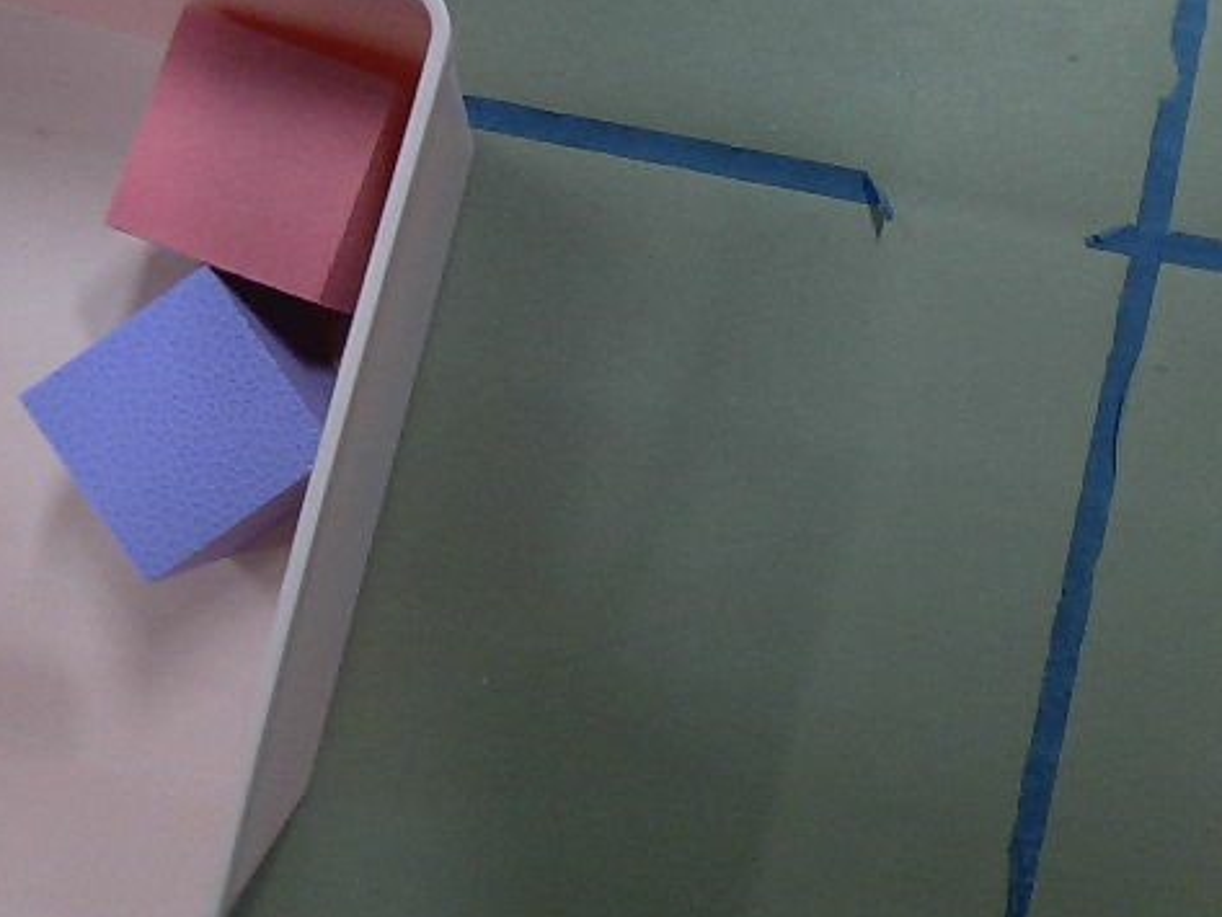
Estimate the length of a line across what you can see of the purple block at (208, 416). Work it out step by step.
Real size ≈ 6.4 cm
Endpoints: (91, 499), (295, 355)
Size in the image = √((295 - 91)² + (499 - 355)²) = 250 px
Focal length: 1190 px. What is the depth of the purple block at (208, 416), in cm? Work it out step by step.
Distance = focal length × real size / size in the image = 1190 × 6.4 / 250 = 30.5 cm
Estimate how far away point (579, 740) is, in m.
0.371
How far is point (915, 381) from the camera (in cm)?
37.1
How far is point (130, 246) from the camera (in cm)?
37.4
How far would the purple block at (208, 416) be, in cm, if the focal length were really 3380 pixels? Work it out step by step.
Distance = focal length × real size / size in the image = 3380 × 6.4 / 250 = 86.5 cm
